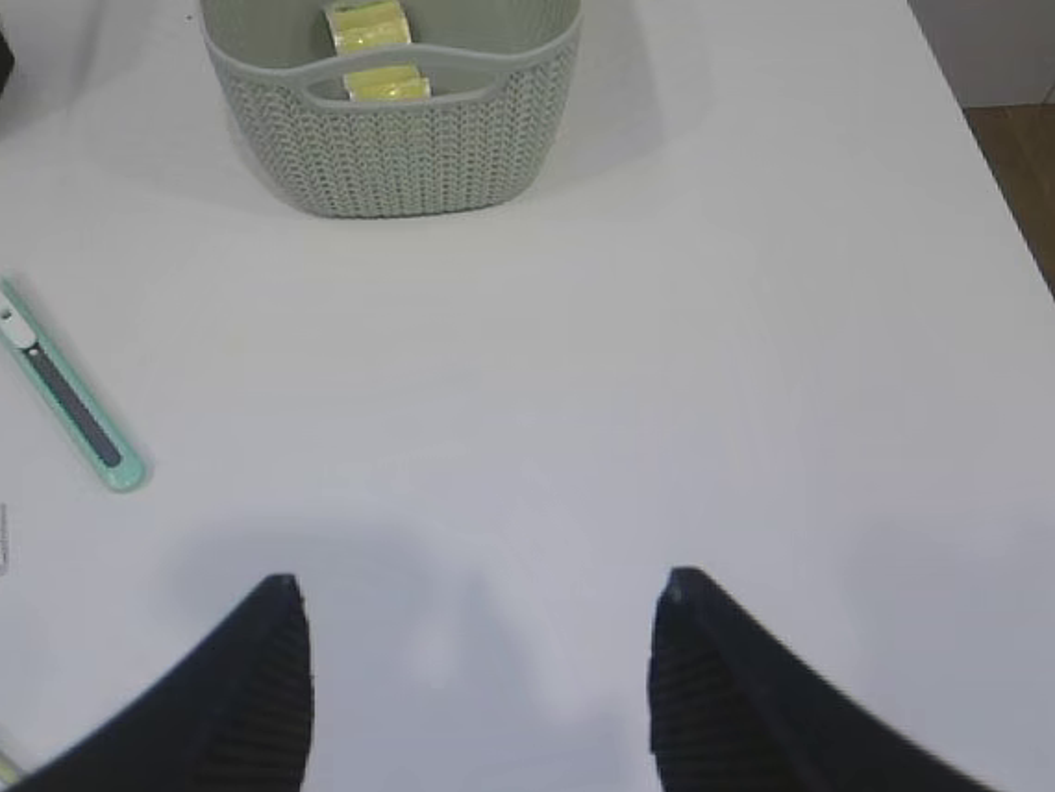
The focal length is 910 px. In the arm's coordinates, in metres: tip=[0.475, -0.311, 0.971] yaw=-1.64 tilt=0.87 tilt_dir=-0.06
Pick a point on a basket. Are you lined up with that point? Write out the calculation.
Basket: at (467, 147)
Spot straight below the gripper: (473, 745)
Error right in the picture: about -0.001 m
Error up in the picture: about 0.226 m
Picture right, in the arm's axes = (cos(yaw), sin(yaw)) = (cos(-1.64), sin(-1.64)) = (-0.069, -0.998)
Picture up, in the arm's axes = (-sin(yaw), cos(yaw)) = (0.998, -0.069)
Move = error right * picture right + error up * picture up = -0.001 * (-0.069, -0.998) + 0.226 * (0.998, -0.069) = (0.226, -0.015) m
Target = tip + move = (0.475, -0.311) + (0.226, -0.015) = (0.701, -0.326) m
Distance to move = sqrt(0.226^2 + (-0.015)^2) = 0.226 m
Lined up (within 0.02 m)? 0.226 >= 0.02, so no
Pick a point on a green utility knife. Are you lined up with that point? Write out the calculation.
Green utility knife: at (39, 358)
Spot straight below the gripper: (473, 745)
Error right in the picture: about -0.172 m
Error up in the picture: about 0.150 m
Picture right, in the arm's axes = (cos(yaw), sin(yaw)) = (cos(-1.64), sin(-1.64)) = (-0.069, -0.998)
Picture up, in the arm's axes = (-sin(yaw), cos(yaw)) = (0.998, -0.069)
Move = error right * picture right + error up * picture up = -0.172 * (-0.069, -0.998) + 0.150 * (0.998, -0.069) = (0.162, 0.161) m
Target = tip + move = (0.475, -0.311) + (0.162, 0.161) = (0.637, -0.150) m
Distance to move = sqrt(0.162^2 + 0.161^2) = 0.228 m
Lined up (within 0.02 m)? 0.228 >= 0.02, so no
